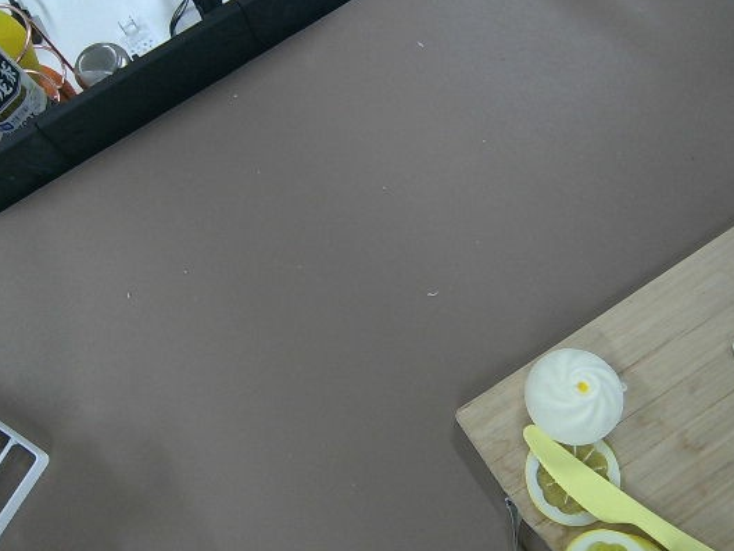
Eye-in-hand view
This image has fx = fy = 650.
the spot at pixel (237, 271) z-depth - 19.5 inches
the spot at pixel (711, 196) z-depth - 18.4 inches
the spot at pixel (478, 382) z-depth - 17.5 inches
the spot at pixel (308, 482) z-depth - 17.1 inches
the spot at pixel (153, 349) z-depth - 19.0 inches
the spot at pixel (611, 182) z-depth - 19.0 inches
